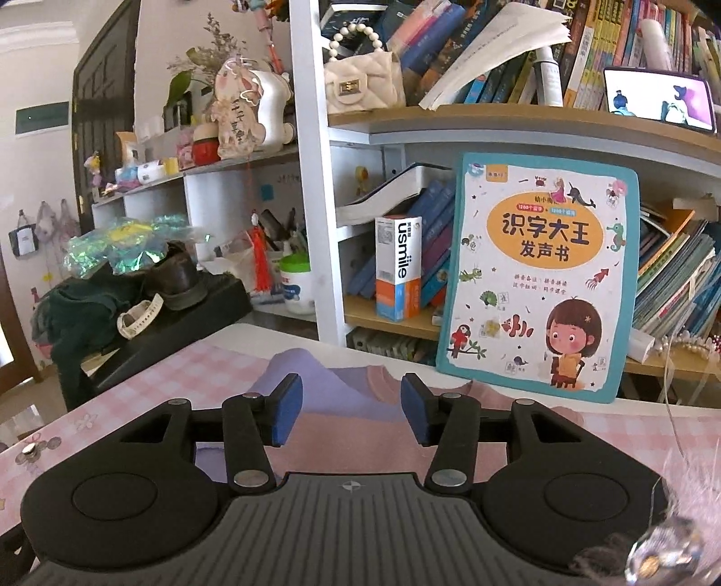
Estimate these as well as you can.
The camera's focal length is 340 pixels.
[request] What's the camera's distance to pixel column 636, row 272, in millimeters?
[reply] 281
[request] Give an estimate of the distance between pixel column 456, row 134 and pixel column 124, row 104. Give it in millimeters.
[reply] 1557
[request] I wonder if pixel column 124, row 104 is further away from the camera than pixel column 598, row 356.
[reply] Yes.
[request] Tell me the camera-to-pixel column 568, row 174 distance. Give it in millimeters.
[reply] 316
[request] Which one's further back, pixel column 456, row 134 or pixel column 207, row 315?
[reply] pixel column 207, row 315
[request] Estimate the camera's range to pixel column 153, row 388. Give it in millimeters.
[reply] 400
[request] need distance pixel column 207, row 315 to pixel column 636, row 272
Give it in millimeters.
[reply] 645
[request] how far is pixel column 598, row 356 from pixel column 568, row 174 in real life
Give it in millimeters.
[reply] 216
